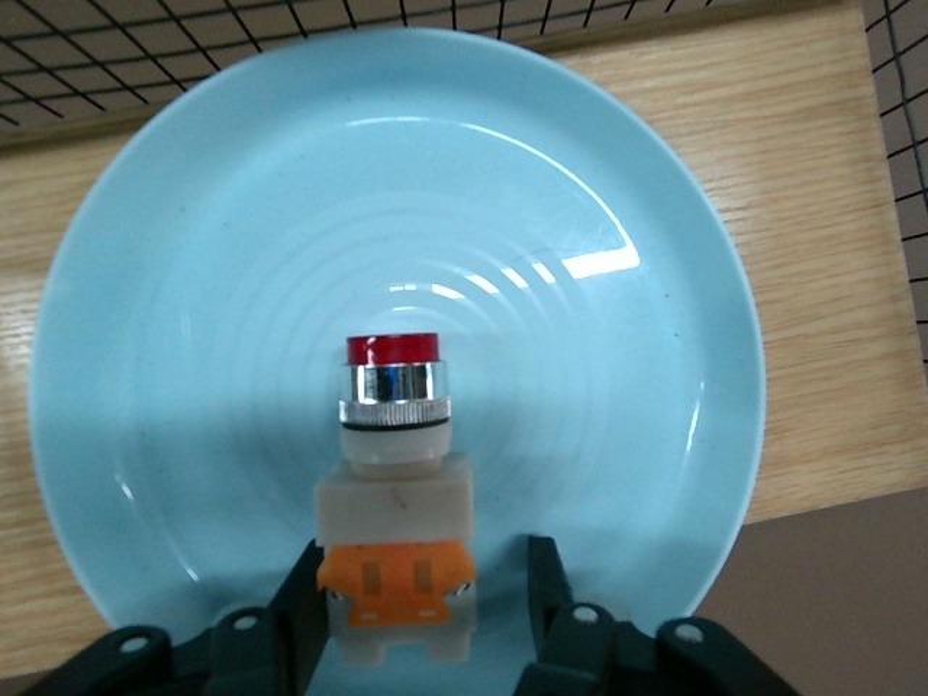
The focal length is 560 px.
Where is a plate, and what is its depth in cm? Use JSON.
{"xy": [190, 290], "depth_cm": 15.9}
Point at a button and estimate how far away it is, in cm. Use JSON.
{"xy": [393, 421], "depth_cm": 13.3}
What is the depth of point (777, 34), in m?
0.177
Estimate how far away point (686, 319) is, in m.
0.167
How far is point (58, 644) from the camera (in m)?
0.170
